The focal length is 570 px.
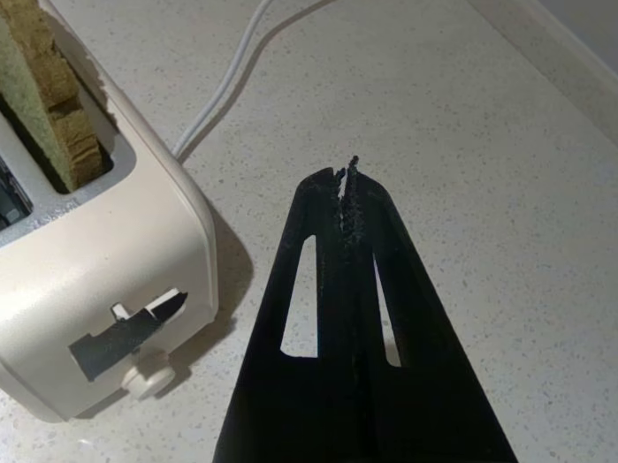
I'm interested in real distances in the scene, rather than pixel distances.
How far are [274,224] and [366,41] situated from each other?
23.6 cm

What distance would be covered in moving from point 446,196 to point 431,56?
16.6 cm

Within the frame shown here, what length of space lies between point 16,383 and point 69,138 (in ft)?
0.372

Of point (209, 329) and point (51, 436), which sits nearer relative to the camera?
point (51, 436)

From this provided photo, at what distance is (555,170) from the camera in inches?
21.84

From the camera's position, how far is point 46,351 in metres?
0.249

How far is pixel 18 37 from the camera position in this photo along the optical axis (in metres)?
0.220

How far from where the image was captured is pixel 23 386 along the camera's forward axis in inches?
10.21

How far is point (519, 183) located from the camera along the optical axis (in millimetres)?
540

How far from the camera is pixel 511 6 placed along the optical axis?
60.8 cm

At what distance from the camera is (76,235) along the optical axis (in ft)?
0.839

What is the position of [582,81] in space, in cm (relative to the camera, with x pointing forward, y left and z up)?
(58.6, -27.4, 15.1)

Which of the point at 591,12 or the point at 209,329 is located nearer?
the point at 209,329

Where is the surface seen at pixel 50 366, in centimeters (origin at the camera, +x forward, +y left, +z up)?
(25.8, 11.9, -6.2)

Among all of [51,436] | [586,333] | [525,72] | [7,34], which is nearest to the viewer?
[7,34]

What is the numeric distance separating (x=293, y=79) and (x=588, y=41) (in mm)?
293

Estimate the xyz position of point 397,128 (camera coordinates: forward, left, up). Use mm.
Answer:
(541, -81, 97)

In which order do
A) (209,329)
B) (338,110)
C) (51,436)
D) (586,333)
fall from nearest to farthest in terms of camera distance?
(51,436) < (209,329) < (586,333) < (338,110)

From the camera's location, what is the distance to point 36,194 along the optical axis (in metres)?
0.265

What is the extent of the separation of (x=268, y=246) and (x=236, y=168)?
0.255 ft

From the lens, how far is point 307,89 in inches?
21.33

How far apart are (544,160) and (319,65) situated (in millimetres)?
235

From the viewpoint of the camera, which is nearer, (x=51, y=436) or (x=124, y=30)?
(x=51, y=436)
